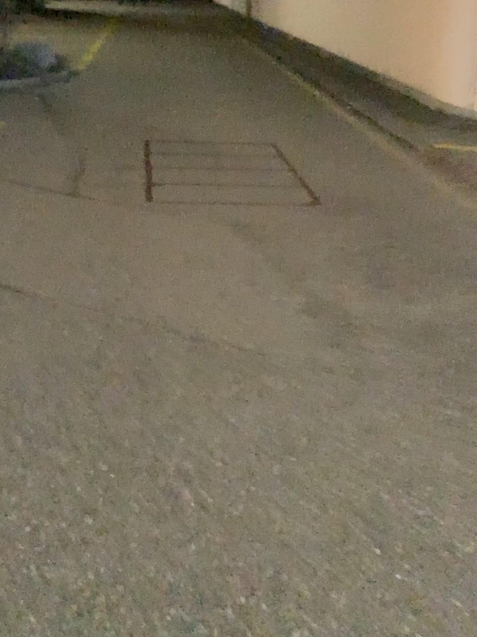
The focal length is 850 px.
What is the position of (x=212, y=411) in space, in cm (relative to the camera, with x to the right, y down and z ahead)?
(-9, 32, 293)

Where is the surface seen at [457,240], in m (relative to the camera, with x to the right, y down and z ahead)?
(1.28, -0.45, 4.98)

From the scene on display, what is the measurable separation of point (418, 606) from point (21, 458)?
1.23 meters

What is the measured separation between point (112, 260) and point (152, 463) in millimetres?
1879

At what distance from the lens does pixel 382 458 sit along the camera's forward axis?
2704 mm

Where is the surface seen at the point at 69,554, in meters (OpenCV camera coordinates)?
(-0.43, 0.60, 2.19)

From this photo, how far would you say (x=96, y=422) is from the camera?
2.81 m

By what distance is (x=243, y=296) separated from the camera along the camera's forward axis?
13.0ft

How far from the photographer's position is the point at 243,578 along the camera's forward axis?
2.15m

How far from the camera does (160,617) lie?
6.56ft

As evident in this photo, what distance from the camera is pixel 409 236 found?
197 inches

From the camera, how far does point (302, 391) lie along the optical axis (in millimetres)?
3098

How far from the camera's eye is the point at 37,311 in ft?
11.9

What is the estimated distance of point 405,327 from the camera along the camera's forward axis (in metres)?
3.70

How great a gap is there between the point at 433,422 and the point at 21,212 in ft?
9.64
